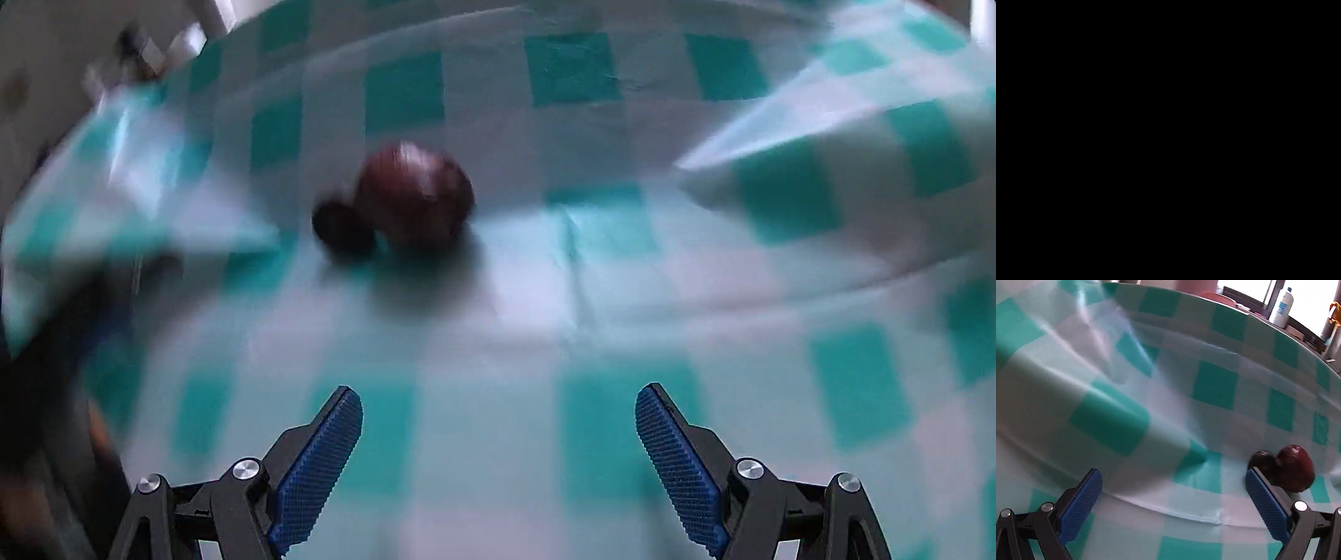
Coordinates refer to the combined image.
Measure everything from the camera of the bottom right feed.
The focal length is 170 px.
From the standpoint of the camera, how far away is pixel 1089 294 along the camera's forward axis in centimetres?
15.2

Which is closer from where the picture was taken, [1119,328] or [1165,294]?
[1119,328]

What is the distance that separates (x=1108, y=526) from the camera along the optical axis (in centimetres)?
11.5

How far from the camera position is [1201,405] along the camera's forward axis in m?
0.218

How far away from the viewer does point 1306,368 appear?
0.232 meters

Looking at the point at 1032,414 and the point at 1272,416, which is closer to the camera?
the point at 1032,414

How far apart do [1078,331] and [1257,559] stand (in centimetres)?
26.9

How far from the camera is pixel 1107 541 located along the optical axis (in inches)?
4.15

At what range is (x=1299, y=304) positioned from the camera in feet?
2.058

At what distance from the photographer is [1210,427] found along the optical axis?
8.43 inches

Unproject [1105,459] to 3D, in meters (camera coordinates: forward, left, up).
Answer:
(0.125, 0.048, -0.030)

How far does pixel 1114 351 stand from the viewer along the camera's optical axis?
16.8cm

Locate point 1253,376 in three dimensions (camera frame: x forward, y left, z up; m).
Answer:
(0.227, -0.123, 0.063)

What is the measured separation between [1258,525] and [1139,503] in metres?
0.125

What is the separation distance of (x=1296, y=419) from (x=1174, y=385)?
0.203 metres

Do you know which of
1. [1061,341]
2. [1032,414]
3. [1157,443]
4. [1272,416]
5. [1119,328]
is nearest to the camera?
[1032,414]

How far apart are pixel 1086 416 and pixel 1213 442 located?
0.154 metres
